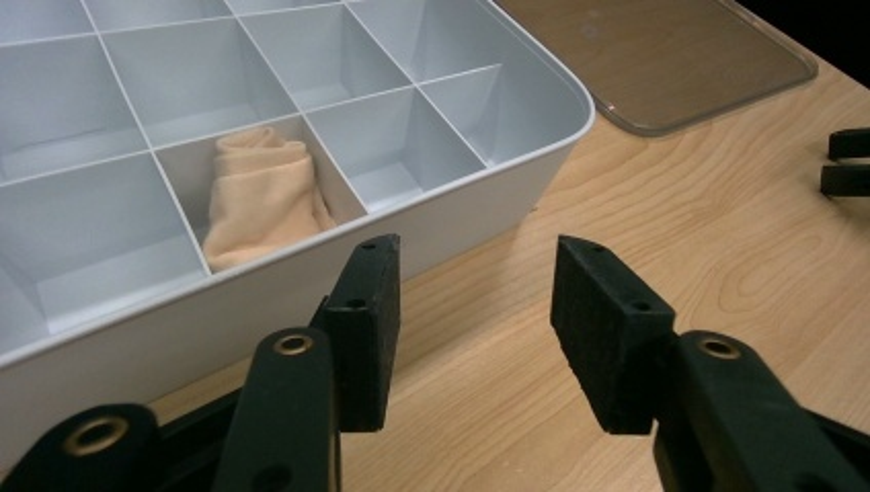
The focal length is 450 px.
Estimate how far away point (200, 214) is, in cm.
20.7
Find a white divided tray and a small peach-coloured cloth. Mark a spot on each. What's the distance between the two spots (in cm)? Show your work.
White divided tray: at (534, 154), depth ≈ 18.0 cm
Small peach-coloured cloth: at (261, 193), depth ≈ 18.0 cm
Gap in the image plane ≈ 11.1 cm
Depth gap = 18.0 - 18.0 = 0.0 cm
Straight-line distance = √(gap in the image plane² + depth gap²) = √(11.1² + 0.0²) = 11.1 cm
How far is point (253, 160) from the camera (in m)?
0.177
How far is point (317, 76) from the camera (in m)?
0.283
